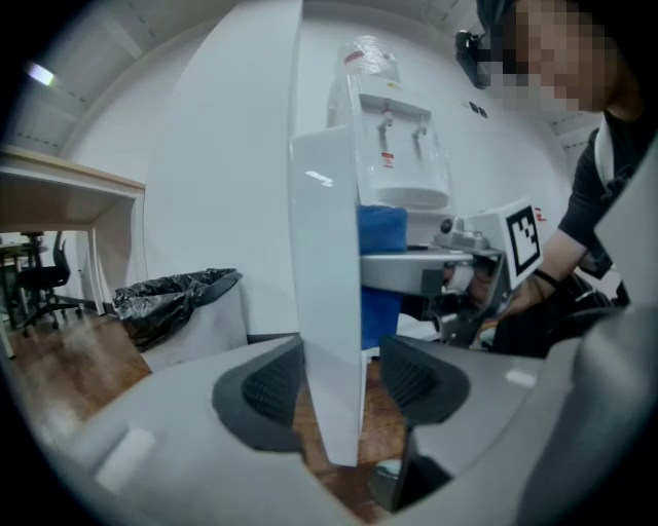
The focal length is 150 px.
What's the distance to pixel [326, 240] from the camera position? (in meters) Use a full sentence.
Relative to the camera, pixel [326, 240] sits at a depth of 0.079 m.

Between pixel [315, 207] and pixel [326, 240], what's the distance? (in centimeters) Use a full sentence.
The distance separating pixel [315, 207] and pixel [326, 240] is roughly 1.9 cm.

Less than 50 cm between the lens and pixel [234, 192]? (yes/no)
yes

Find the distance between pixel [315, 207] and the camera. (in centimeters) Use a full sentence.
Measured from the camera, pixel [315, 207] is 7.8 cm away.

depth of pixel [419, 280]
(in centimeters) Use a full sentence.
In this image, the depth of pixel [419, 280] is roughly 10.2 cm.

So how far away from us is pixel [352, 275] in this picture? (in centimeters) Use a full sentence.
Measured from the camera, pixel [352, 275] is 8.0 cm away.

